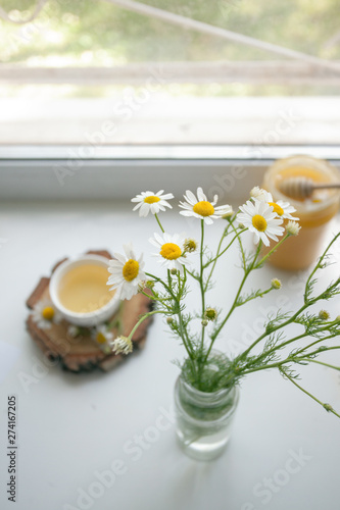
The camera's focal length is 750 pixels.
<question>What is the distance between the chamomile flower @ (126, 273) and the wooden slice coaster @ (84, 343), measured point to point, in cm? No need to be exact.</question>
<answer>23 cm</answer>
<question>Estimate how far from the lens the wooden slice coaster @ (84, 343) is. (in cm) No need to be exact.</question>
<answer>71 cm</answer>
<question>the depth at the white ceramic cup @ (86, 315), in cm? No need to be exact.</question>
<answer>70 cm</answer>
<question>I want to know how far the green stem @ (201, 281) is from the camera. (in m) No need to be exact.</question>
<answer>0.53 m</answer>
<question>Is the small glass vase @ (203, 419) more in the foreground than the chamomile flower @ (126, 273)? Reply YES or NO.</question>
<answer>NO</answer>
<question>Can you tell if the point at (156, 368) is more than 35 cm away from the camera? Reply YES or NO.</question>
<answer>YES</answer>
